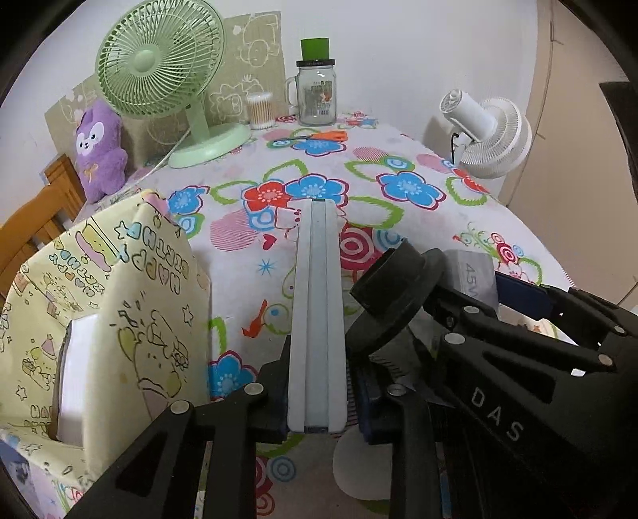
How far into the scene is the point at (413, 359), counting from the camera in centimeters? Leave out the unit. 14.4
Which one is deeper in the image, the point at (305, 323) or the point at (359, 221)? point at (359, 221)
closest to cam between the point at (193, 146) and the point at (445, 281)? point at (445, 281)
